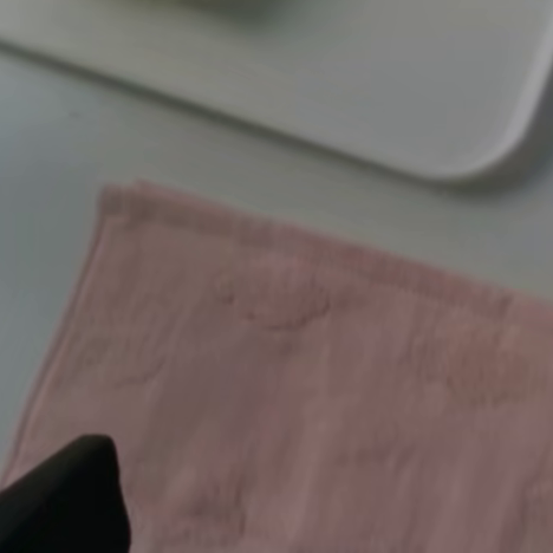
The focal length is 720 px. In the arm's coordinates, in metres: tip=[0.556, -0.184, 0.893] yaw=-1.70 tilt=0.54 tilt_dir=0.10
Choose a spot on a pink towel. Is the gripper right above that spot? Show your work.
Pink towel: at (304, 392)
Going straight down, the gripper lands at: (420, 401)
Error right in the image ≈ -0.044 m
Error up in the image ≈ 0.002 m
Image right, in the arm's axes = (cos(yaw), sin(yaw)) = (cos(-1.70), sin(-1.70)) = (-0.129, -0.992)
Image up, in the arm's axes = (-sin(yaw), cos(yaw)) = (0.992, -0.129)
Move = error right × image right + error up × image up = -0.044 × (-0.129, -0.992) + 0.002 × (0.992, -0.129) = (0.008, 0.043) m
New position = tip + move = (0.556, -0.184) + (0.008, 0.043) = (0.564, -0.141) m
Distance to move = √(0.008² + 0.043²) = 0.044 m
Lined up (within 0.02 m)? 0.044 ≥ 0.02, so no
